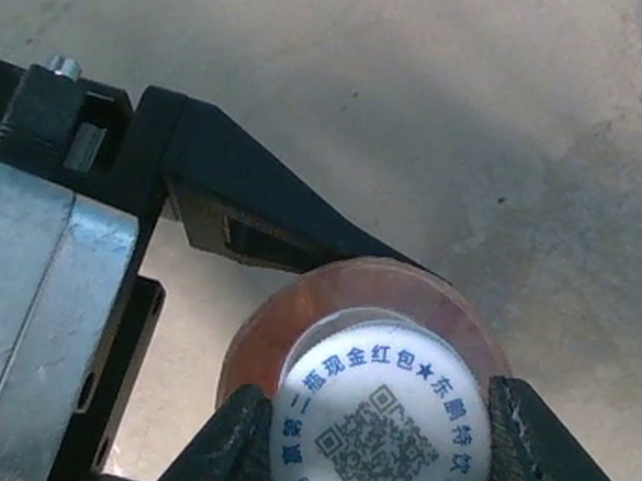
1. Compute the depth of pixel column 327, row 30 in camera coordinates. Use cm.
33.9 cm
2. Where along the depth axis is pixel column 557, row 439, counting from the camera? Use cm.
7.5 cm
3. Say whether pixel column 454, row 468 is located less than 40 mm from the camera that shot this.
no
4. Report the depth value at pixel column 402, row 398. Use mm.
93 mm
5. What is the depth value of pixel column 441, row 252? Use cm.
30.7 cm
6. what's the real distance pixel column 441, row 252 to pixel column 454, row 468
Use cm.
22.0 cm
